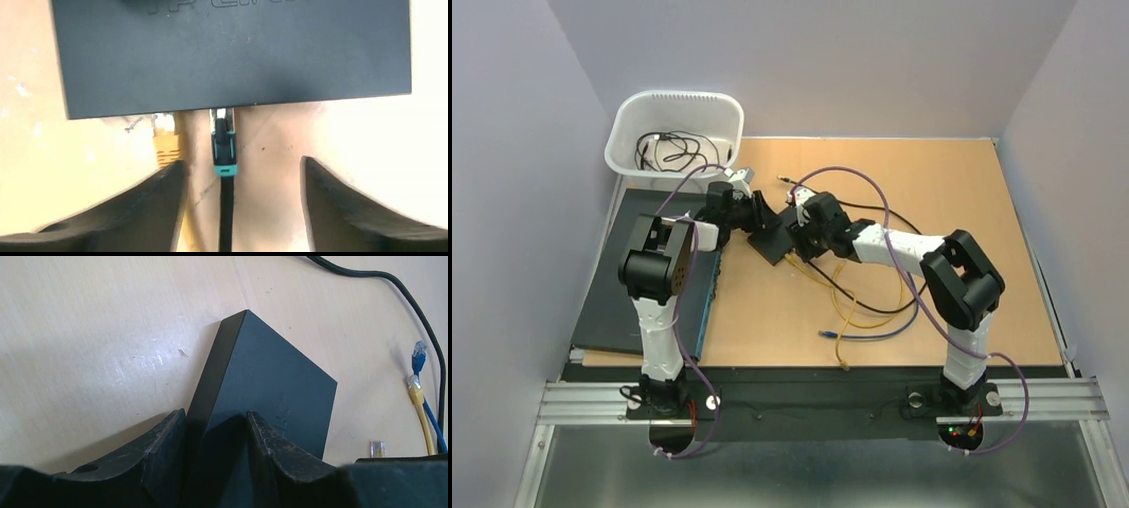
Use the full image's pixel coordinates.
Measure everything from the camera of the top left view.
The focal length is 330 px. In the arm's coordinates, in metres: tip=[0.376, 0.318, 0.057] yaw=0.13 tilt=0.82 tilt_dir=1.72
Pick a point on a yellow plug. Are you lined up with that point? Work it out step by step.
Yellow plug: at (164, 141)
Going straight down, the gripper lands at: (246, 157)
Gap right in the picture: about -0.039 m
Gap up in the picture: about 0.011 m
Picture right, in the arm's axes = (cos(yaw), sin(yaw)) = (cos(0.13), sin(0.13)) = (0.992, 0.130)
Picture up, in the arm's axes = (-sin(yaw), cos(yaw)) = (-0.130, 0.992)
Move = gap right * picture right + gap up * picture up = -0.039 * (0.992, 0.130) + 0.011 * (-0.130, 0.992) = (-0.040, 0.006) m
Target = tip + move = (0.376, 0.318) + (-0.040, 0.006) = (0.336, 0.324) m
Length of the move = sqrt((-0.040)^2 + 0.006^2) = 0.040 m
Lined up (within 0.02 m)? 0.040 >= 0.02, so no
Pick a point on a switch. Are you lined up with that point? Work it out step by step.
Switch: at (237, 15)
Going straight down, the gripper lands at: (246, 157)
Gap right in the picture: about -0.001 m
Gap up in the picture: about 0.067 m
Picture right, in the arm's axes = (cos(yaw), sin(yaw)) = (cos(0.13), sin(0.13)) = (0.992, 0.130)
Picture up, in the arm's axes = (-sin(yaw), cos(yaw)) = (-0.130, 0.992)
Move = gap right * picture right + gap up * picture up = -0.001 * (0.992, 0.130) + 0.067 * (-0.130, 0.992) = (-0.010, 0.066) m
Target = tip + move = (0.376, 0.318) + (-0.010, 0.066) = (0.366, 0.384) m
Length of the move = sqrt((-0.010)^2 + 0.066^2) = 0.067 m
Lined up (within 0.02 m)? 0.067 >= 0.02, so no
